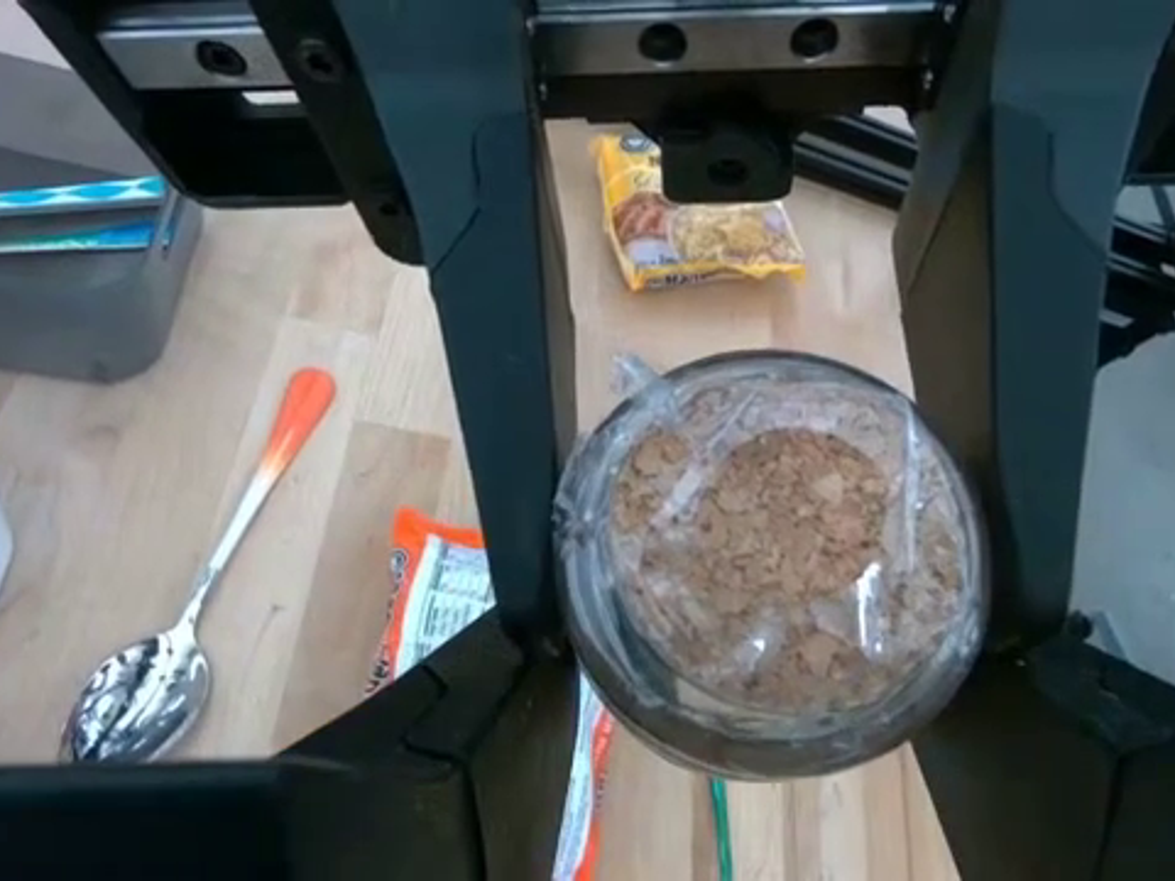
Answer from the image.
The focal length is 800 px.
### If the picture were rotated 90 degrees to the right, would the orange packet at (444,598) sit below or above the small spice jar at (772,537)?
Above

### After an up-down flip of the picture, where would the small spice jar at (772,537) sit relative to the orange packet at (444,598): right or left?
Right

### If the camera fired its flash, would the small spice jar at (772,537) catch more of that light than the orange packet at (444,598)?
Yes

